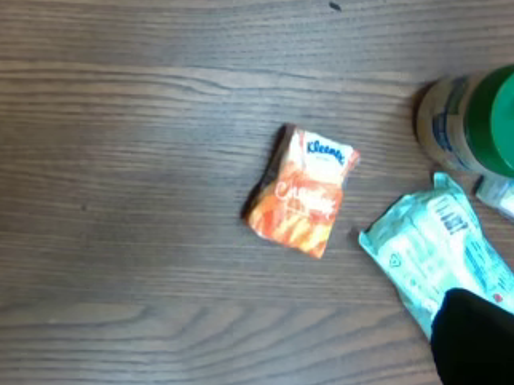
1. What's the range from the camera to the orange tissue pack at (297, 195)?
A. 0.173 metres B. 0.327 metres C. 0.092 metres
B.
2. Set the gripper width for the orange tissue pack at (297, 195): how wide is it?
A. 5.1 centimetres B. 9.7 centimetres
A.
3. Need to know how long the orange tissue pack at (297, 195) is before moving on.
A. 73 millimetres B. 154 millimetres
A.
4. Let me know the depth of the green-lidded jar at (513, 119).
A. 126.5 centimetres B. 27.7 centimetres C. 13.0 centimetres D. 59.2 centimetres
B.
